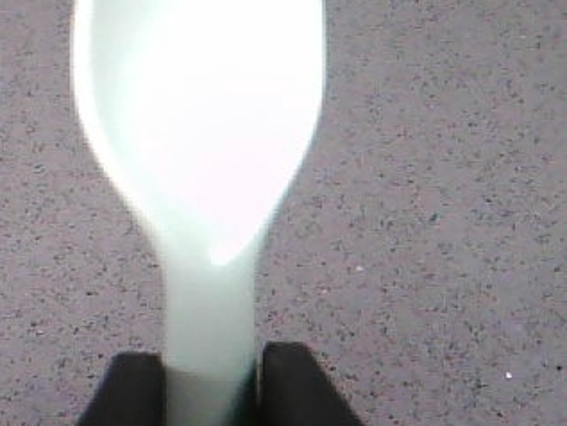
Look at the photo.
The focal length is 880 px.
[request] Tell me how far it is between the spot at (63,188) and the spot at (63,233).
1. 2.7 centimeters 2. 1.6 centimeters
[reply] 1
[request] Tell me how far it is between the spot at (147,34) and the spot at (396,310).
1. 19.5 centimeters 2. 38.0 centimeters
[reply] 2
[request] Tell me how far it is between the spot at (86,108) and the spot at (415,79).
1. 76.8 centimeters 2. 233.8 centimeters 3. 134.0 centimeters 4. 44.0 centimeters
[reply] 4
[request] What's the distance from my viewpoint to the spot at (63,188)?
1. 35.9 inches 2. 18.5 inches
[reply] 2
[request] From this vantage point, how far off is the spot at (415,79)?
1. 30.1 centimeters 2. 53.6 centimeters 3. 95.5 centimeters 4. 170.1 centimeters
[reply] 2
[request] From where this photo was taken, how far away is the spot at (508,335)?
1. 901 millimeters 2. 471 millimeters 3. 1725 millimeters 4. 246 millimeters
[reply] 2
